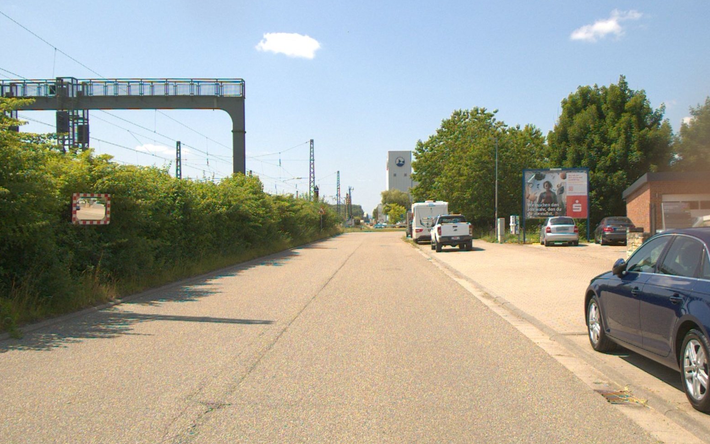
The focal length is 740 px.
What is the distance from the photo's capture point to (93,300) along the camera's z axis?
497 inches

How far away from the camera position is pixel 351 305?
44.1ft

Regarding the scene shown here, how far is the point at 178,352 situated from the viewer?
8655mm

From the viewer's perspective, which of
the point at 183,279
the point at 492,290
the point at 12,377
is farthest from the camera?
the point at 183,279

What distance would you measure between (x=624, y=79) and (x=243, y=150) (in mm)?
23975

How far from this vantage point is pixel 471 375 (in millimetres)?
7454

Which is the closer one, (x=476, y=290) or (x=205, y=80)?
(x=476, y=290)

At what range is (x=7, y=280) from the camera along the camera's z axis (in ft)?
37.8

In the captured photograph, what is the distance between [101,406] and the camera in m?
6.17

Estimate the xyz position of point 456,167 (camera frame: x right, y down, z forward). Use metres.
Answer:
(7.75, -3.94, 56.03)

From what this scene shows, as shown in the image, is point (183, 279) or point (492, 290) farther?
point (183, 279)

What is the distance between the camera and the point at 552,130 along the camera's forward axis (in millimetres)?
52082

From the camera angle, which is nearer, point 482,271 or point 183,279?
point 183,279

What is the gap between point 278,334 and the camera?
10080 millimetres

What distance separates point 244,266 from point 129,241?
9.30 m

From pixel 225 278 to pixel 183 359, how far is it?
11.3 metres

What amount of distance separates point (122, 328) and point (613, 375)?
6.70m

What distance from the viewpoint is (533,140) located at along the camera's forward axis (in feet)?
190

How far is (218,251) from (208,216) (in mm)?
2159

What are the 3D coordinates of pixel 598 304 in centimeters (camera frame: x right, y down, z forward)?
(294, 95, 881)

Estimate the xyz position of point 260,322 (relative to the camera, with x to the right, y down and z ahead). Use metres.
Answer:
(-1.43, 1.45, 11.30)

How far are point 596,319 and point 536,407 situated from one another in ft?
10.5

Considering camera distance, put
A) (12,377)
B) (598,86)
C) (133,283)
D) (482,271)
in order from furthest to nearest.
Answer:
1. (598,86)
2. (482,271)
3. (133,283)
4. (12,377)
